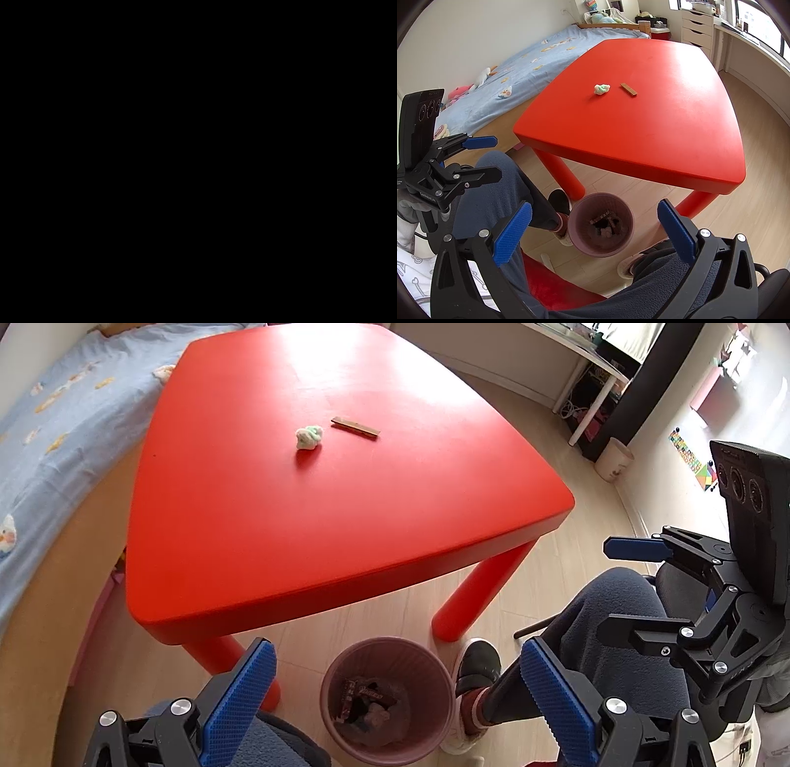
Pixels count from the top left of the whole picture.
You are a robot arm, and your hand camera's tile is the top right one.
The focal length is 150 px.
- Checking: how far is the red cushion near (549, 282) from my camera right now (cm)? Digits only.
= 25.3
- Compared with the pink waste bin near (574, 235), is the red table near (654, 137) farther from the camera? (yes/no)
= No.
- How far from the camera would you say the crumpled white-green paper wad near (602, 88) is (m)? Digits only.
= 0.318
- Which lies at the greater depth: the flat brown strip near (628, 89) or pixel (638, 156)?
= flat brown strip near (628, 89)
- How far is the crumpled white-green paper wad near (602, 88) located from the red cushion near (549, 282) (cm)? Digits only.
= 46.6
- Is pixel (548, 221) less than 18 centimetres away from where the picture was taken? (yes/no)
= No.
